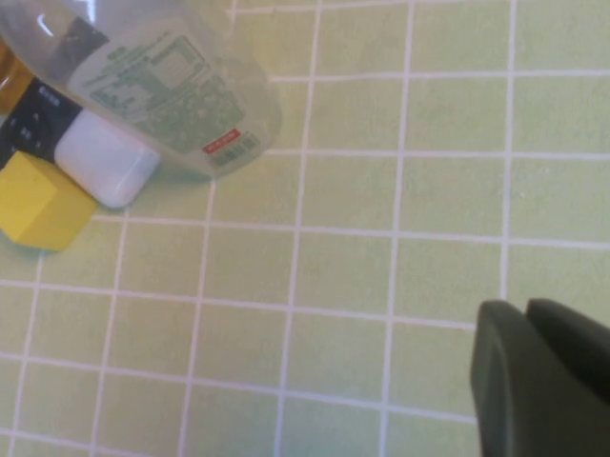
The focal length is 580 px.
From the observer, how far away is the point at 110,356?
39.6cm

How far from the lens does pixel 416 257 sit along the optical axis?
0.350 metres

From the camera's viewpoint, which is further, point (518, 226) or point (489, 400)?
point (518, 226)

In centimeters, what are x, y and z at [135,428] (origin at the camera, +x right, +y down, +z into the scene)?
(-10.9, 12.3, 38.0)

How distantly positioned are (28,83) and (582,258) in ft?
1.264

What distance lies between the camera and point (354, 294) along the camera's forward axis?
35.6cm

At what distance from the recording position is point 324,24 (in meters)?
0.398

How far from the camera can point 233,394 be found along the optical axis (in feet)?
1.204

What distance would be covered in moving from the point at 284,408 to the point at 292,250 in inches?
3.88

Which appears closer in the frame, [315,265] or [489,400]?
[489,400]

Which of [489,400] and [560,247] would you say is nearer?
[489,400]

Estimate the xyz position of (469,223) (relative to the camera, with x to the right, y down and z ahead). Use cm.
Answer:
(9.9, -1.0, 34.5)

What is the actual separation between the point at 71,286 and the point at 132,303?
0.168 ft

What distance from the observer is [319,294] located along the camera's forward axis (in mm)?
363

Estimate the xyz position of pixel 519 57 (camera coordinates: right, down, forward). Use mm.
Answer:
(132, -112, 357)

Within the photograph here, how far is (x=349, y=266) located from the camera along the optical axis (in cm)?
36.1

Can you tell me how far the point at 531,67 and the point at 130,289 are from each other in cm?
29.7

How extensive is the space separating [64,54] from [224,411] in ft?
0.759

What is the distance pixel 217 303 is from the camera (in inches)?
15.02

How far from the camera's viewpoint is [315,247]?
0.370m

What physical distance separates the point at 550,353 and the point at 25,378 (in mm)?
402
